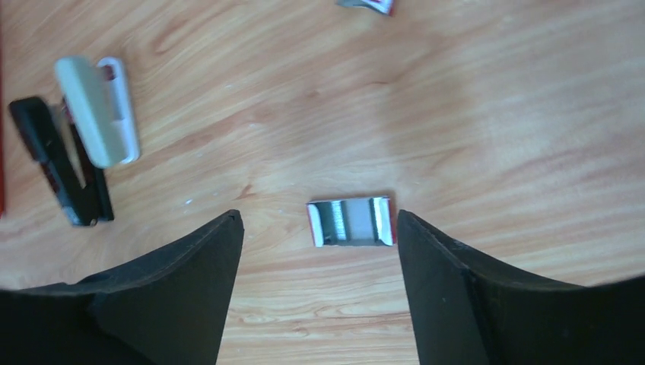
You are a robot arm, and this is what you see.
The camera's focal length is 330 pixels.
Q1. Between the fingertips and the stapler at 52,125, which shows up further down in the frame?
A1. The fingertips are further down in the frame.

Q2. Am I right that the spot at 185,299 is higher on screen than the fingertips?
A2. No.

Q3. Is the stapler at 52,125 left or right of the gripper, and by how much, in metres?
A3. Close to 0.269 m left.

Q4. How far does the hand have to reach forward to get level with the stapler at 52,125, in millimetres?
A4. About 174 mm, forward only.

